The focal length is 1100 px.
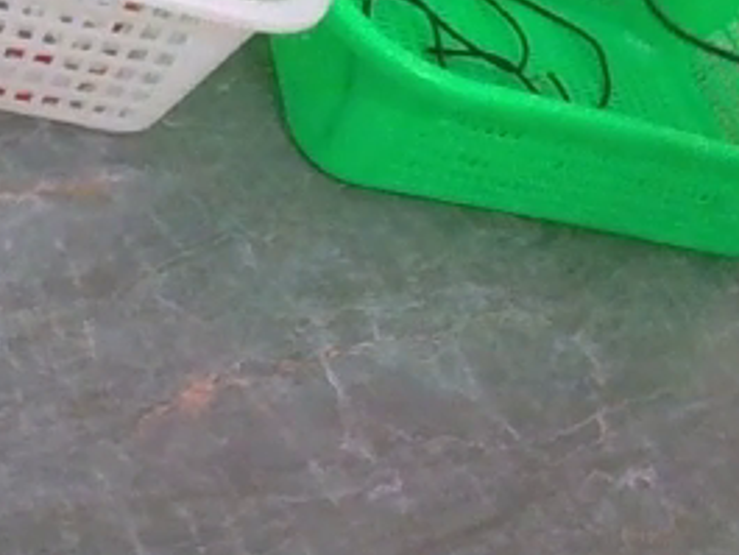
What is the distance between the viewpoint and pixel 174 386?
39.8 centimetres

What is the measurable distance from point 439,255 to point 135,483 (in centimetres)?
20.2

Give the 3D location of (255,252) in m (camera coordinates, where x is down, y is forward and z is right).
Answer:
(-0.010, 0.460, -0.048)

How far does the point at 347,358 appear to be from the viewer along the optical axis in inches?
17.64

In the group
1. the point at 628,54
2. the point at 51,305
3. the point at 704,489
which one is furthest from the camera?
the point at 628,54

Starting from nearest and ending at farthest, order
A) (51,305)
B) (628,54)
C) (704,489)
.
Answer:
(51,305), (704,489), (628,54)

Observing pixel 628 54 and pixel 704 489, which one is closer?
pixel 704 489

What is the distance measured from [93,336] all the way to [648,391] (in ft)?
0.884

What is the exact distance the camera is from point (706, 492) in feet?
1.650

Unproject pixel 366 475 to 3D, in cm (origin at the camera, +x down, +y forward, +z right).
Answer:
(7.5, 41.6, -0.1)

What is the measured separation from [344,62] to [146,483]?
189 millimetres

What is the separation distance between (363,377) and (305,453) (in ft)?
0.163

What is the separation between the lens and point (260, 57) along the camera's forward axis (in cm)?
54.4

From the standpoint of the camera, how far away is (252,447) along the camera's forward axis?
398 mm

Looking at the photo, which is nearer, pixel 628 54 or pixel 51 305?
pixel 51 305

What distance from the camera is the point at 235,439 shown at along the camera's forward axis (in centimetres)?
39.7

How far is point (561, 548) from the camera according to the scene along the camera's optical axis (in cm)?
44.0

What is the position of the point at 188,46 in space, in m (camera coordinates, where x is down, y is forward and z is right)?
(-0.084, 0.400, -0.066)

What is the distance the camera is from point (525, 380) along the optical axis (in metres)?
0.490

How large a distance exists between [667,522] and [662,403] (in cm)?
6.9

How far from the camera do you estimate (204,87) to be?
0.510m

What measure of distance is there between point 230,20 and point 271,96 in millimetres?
155
